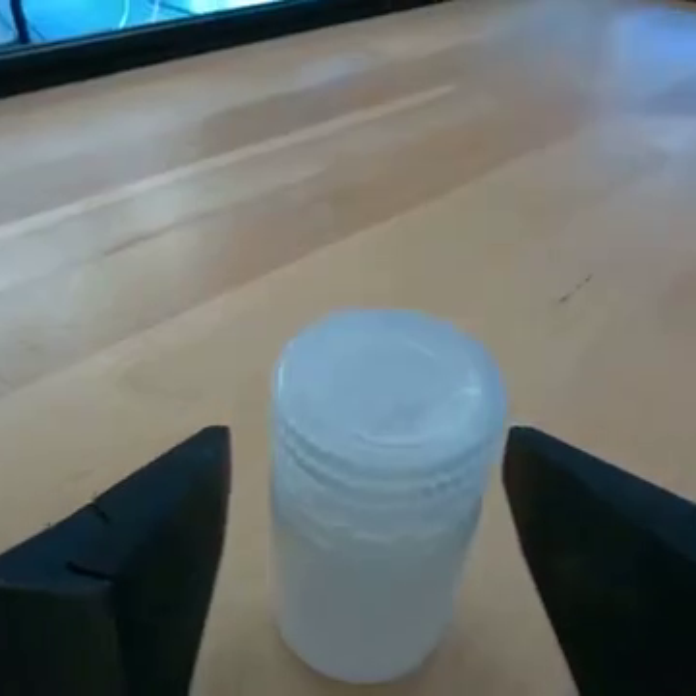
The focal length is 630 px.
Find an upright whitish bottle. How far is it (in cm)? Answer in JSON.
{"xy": [379, 492], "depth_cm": 8.3}
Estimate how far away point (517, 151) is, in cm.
30.1
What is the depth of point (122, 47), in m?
0.396
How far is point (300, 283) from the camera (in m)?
0.213
